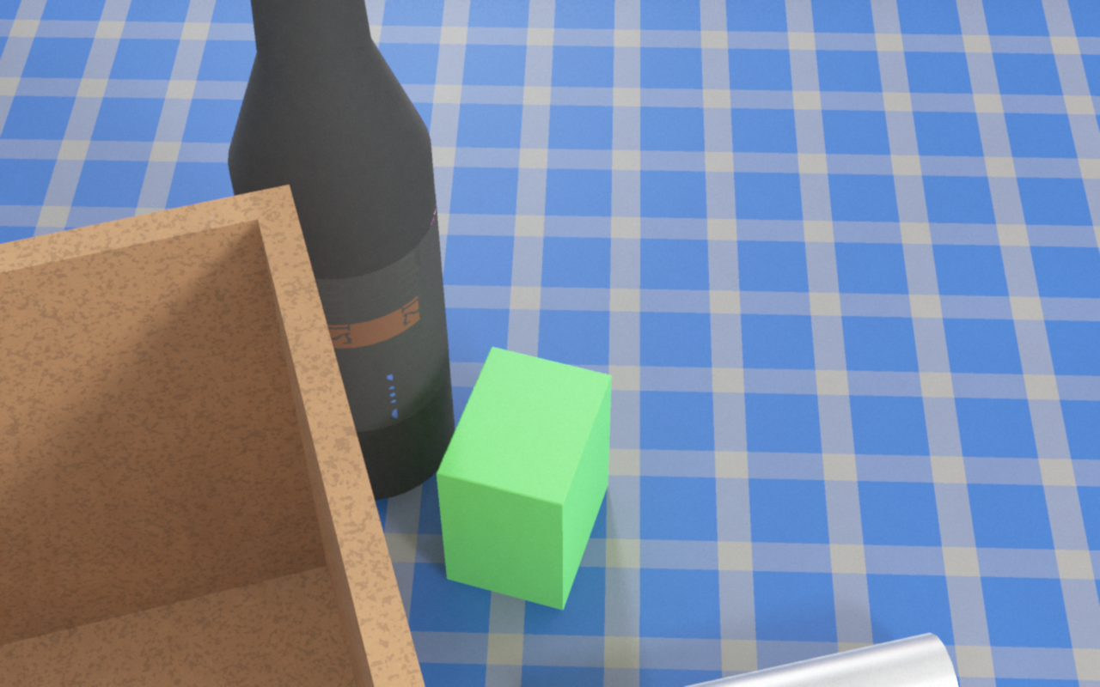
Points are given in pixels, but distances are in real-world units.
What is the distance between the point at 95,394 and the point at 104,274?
4.8cm

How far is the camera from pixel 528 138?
0.711 m

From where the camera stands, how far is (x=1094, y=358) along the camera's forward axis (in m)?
0.634

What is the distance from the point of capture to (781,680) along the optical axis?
0.522 meters

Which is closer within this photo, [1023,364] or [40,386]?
[40,386]

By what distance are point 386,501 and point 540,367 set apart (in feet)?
0.271

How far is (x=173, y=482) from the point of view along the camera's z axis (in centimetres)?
52.0

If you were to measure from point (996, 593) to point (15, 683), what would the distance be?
0.320 m

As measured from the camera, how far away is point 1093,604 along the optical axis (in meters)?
0.568

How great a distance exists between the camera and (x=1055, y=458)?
23.85 inches

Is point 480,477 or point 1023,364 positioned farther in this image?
point 1023,364

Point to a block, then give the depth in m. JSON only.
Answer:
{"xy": [525, 477], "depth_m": 0.527}

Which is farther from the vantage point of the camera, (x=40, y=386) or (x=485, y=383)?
(x=485, y=383)

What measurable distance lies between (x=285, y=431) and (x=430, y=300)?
6.3 cm

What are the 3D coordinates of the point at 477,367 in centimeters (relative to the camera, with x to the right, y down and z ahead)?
(-2.7, 0.9, 63.4)

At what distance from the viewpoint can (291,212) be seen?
1.474 feet

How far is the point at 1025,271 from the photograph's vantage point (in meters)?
0.662

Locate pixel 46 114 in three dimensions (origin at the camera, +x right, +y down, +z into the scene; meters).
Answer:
(-0.211, -0.096, 0.723)
